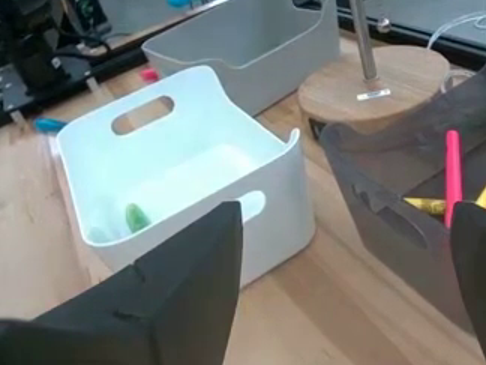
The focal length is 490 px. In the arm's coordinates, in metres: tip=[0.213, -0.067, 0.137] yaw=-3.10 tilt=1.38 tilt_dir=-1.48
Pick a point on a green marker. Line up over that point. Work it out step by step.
Green marker: at (137, 215)
Where the gripper would land: below the image
Error right in the image ≈ -0.191 m
Error up in the image ≈ 0.222 m
Image right, in the arm's axes = (cos(yaw), sin(yaw)) = (cos(-3.10), sin(-3.10)) = (-0.999, -0.042)
Image up, in the arm's axes = (-sin(yaw), cos(yaw)) = (0.042, -0.999)
Move = error right · image right + error up · image up = -0.191 · (-0.999, -0.042) + 0.222 · (0.042, -0.999) = (0.200, -0.214) m
Goal = tip + move = (0.213, -0.067) + (0.200, -0.214) = (0.413, -0.281) m
Distance to move = √(0.200² + (-0.214)²) = 0.293 m
Already lined up (within 0.02 m)? 0.293 ≥ 0.02, so no
